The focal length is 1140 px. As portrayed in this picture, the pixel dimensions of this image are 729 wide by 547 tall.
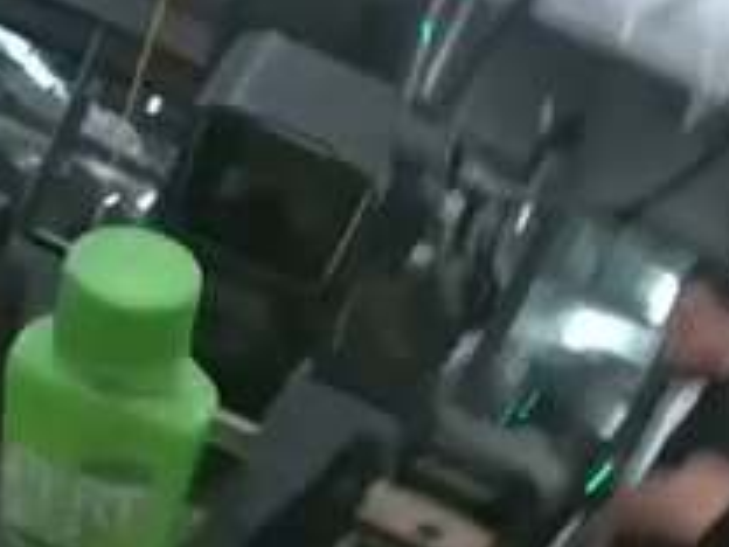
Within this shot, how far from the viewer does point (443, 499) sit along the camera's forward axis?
0.281 metres

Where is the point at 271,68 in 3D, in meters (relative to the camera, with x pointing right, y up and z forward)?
(-0.023, 0.047, 0.271)

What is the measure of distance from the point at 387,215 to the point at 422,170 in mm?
16

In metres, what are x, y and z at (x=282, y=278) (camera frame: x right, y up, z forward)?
(-0.021, -0.002, 0.282)

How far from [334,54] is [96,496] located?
0.523ft

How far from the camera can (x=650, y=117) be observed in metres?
4.739

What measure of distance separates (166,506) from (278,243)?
0.099 meters

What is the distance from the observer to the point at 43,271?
0.865 feet

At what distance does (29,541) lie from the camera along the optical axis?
0.645 ft

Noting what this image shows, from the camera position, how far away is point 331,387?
264 millimetres

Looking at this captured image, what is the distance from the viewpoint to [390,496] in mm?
279

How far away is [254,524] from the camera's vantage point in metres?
0.238

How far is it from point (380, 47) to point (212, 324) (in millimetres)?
89

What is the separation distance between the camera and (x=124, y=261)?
18.3 centimetres

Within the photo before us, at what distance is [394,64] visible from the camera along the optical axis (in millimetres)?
315

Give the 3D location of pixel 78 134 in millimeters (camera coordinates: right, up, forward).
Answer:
(-1200, 576, 4718)
